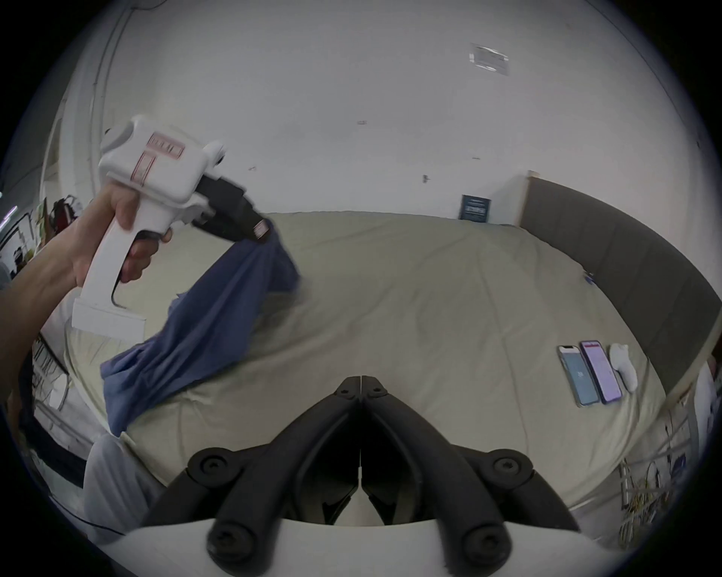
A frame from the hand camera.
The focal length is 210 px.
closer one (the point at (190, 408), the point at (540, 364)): The point at (190, 408)
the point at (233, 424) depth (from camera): 8.6 in
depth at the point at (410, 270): 20.9 in
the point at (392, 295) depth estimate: 17.7 in
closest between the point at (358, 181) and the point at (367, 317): The point at (367, 317)
